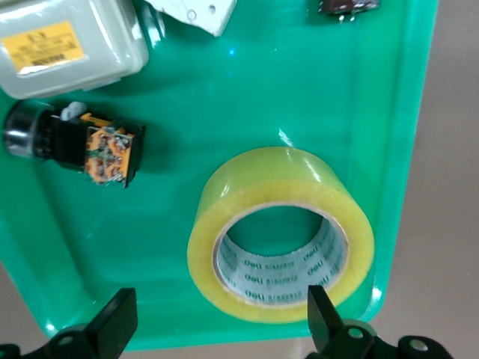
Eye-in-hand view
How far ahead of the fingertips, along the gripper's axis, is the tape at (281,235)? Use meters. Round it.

Roughly 0.06 m.

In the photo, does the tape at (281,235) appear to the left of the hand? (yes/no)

no

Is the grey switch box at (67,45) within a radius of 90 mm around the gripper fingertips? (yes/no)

no

